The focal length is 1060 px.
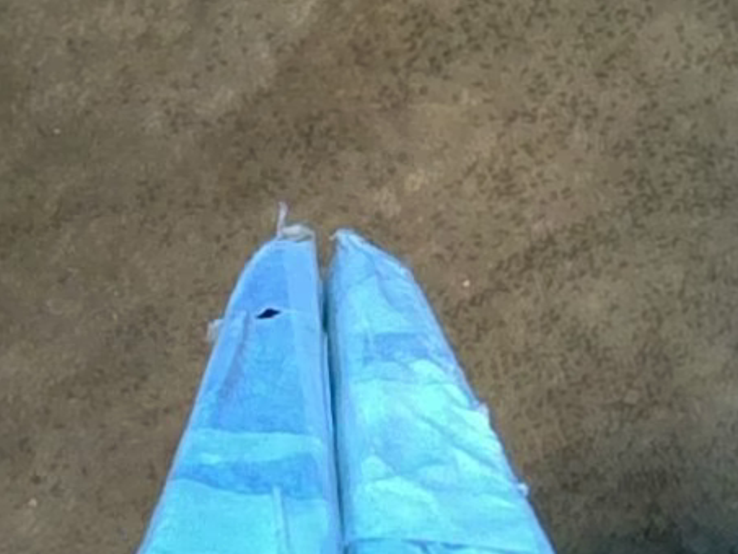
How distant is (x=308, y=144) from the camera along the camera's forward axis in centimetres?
49.2

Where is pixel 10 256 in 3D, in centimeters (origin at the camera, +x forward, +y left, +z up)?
(48.2, 17.1, 1.0)

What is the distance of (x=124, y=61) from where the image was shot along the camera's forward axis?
0.472 meters

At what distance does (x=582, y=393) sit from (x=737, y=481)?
0.095 meters

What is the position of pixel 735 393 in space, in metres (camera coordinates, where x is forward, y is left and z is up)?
(0.547, -0.176, -0.058)

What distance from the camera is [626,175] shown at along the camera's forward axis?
51.7 centimetres

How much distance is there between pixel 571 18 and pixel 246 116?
0.500 ft

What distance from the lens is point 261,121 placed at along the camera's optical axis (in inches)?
19.18

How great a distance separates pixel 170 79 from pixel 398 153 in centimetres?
11.0

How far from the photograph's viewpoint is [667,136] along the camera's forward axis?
515 millimetres

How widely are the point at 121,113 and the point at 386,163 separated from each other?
4.91 inches

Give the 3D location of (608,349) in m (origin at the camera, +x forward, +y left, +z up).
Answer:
(0.533, -0.113, -0.036)

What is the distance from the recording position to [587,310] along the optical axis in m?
0.528

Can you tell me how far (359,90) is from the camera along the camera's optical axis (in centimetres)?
49.1

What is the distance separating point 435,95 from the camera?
496 millimetres

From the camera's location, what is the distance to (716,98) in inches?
20.27
